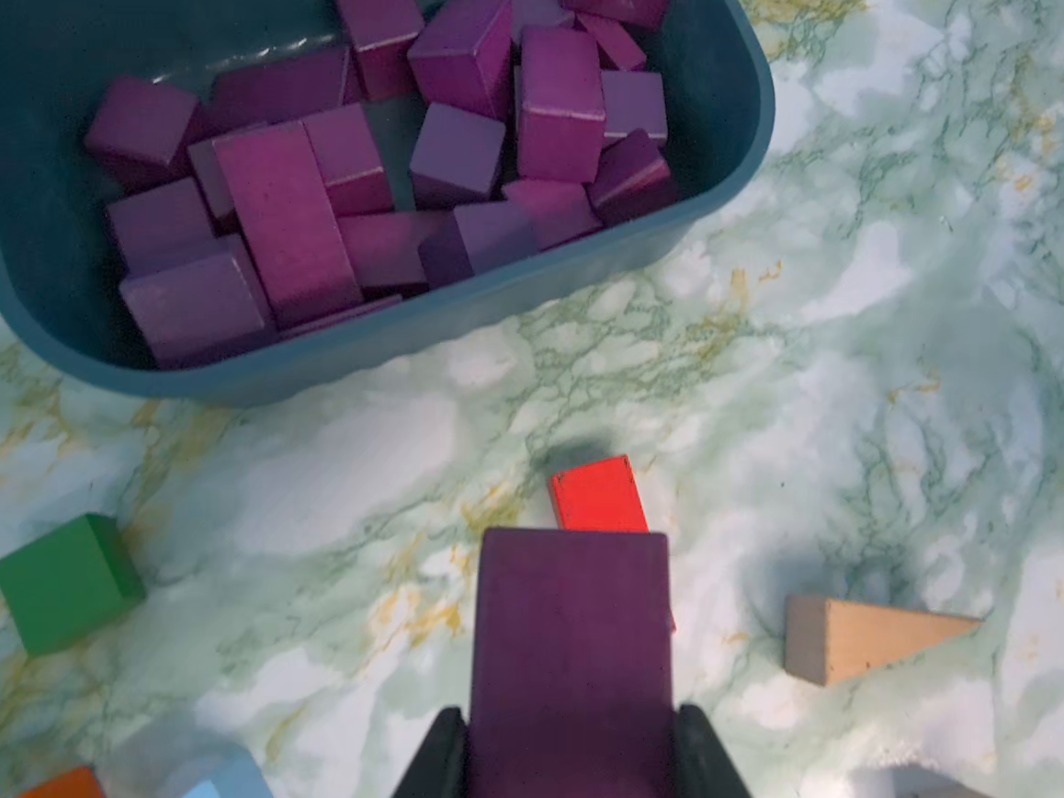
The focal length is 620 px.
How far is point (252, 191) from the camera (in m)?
0.205
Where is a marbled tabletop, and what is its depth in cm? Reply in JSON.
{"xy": [984, 302], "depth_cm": 28.3}
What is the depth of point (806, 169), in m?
0.289
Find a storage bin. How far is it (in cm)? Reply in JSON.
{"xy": [28, 158], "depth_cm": 19.0}
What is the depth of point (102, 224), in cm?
21.7
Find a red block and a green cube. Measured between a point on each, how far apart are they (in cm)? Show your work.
Red block: pixel (595, 494), depth ~ 22.1 cm
Green cube: pixel (67, 583), depth ~ 19.1 cm
Offset across the image ~ 16.8 cm
Depth offset = 22.1 - 19.1 = 3.0 cm
Straight-line distance = sqrt(offset across the image**2 + depth offset**2) = sqrt(16.8**2 + 3.0**2) = 17.1 cm
